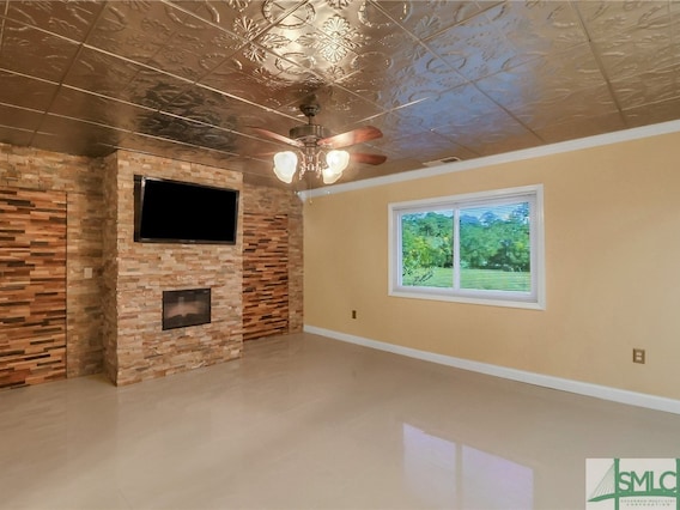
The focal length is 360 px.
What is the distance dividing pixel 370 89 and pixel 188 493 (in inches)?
110

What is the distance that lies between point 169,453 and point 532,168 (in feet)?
14.1

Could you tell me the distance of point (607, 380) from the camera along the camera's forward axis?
358 centimetres

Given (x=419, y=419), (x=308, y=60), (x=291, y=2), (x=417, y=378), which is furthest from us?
(x=417, y=378)

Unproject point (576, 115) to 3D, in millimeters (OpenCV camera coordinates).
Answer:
(1931, -1142, 3061)

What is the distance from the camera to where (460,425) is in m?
3.01

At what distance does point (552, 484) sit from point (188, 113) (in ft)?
11.8

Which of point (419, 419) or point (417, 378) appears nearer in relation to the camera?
point (419, 419)

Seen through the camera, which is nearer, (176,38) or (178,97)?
(176,38)

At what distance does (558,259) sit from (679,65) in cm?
199

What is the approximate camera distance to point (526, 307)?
4047mm

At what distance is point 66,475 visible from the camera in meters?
2.23

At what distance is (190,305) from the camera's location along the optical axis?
434cm

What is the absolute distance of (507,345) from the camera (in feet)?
13.7

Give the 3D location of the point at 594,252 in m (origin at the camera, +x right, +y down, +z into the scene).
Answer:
(2.47, -0.03, 3.64)

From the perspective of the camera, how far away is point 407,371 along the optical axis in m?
4.35

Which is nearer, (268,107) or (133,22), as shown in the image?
(133,22)

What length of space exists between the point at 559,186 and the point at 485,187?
2.48ft

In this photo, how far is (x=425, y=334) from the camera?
4843 mm

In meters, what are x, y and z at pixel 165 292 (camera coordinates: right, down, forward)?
(-2.02, 0.44, 4.12)

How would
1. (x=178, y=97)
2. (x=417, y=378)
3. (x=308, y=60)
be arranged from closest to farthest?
(x=308, y=60)
(x=178, y=97)
(x=417, y=378)

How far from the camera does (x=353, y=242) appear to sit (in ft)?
18.8

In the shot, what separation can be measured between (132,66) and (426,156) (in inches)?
121
